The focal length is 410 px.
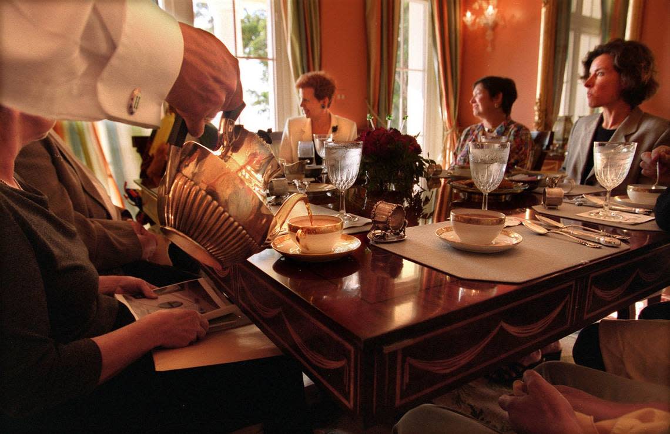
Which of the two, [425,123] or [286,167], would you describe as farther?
[425,123]

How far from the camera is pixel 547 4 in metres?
4.59

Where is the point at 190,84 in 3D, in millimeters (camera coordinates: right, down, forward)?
(-138, -127, 396)

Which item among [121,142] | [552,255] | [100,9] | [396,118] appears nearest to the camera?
[100,9]

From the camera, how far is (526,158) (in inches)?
107

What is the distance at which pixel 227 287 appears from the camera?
3.35 feet

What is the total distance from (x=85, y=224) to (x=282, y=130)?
10.9 ft

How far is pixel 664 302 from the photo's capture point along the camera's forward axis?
1.14 meters

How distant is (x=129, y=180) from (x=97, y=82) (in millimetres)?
3558

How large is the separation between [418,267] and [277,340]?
296mm

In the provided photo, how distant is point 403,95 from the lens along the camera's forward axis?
5762mm

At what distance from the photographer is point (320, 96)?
335 centimetres

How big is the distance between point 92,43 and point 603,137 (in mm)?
2403

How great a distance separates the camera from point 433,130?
612cm

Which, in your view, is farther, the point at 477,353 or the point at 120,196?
the point at 120,196

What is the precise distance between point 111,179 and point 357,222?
2881mm

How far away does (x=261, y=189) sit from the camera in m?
0.65

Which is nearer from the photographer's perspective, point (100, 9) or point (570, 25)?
point (100, 9)

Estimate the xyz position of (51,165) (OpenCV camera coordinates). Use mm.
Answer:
(-876, -160, 1280)

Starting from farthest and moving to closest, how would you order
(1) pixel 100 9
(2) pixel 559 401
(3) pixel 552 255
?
(3) pixel 552 255
(2) pixel 559 401
(1) pixel 100 9

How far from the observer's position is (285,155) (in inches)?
125

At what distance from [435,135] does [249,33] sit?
313cm

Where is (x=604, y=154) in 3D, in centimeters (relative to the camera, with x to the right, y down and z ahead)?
(77, -18, 119)
